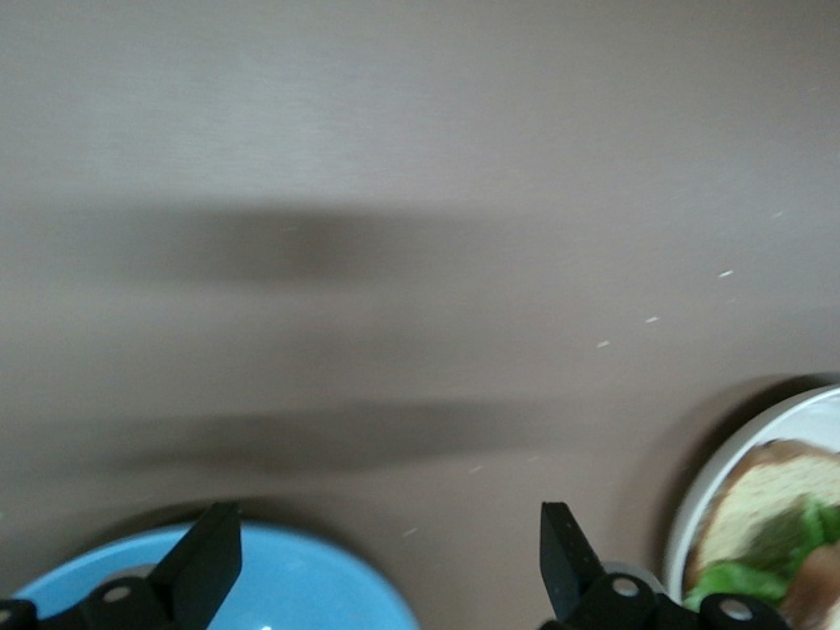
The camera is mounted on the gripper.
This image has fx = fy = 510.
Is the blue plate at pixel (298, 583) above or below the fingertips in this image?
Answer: In the image, the blue plate at pixel (298, 583) is below the fingertips.
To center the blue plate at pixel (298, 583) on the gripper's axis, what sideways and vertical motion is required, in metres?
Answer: The alignment correction needed for the blue plate at pixel (298, 583) in gripper coordinates is 0.048 m left and 0.065 m down.
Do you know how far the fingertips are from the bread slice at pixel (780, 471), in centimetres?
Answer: Close to 23.5 cm.
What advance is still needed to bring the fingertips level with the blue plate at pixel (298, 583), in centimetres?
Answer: 6.4 cm.
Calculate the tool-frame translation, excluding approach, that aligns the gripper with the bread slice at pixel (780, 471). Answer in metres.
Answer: Move the gripper 0.205 m right and 0.030 m down.
